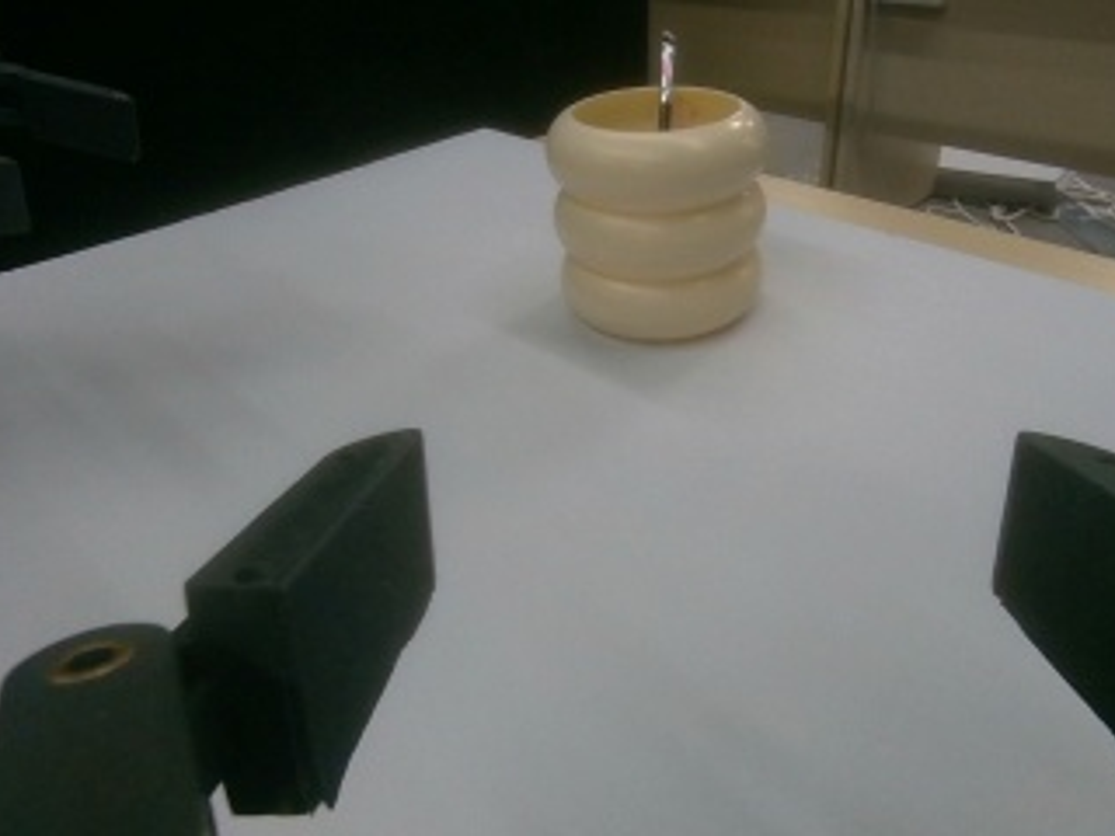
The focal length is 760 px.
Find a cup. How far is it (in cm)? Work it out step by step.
Position in the image: (663, 207)
Edge pixels: (555, 214), (764, 214)
Size in the image = 764 - 555 = 209 px
True size ≈ 9.8 cm
Depth = focal length * true size / size in the image = 760 * 9.8 / 209 = 35.6 cm
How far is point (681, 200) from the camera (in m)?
0.325
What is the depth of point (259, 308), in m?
0.420
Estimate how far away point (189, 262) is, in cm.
46.9
